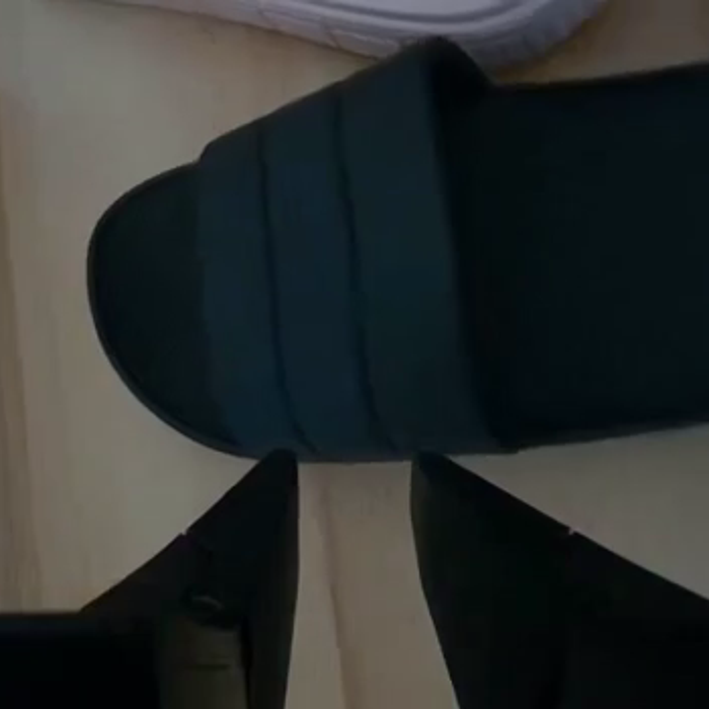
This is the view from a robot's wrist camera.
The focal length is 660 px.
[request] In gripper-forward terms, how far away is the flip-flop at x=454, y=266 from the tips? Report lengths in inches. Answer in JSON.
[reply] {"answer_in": 1.2}
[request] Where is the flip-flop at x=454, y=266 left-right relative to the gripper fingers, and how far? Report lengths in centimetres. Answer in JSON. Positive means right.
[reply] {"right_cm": 2.1}
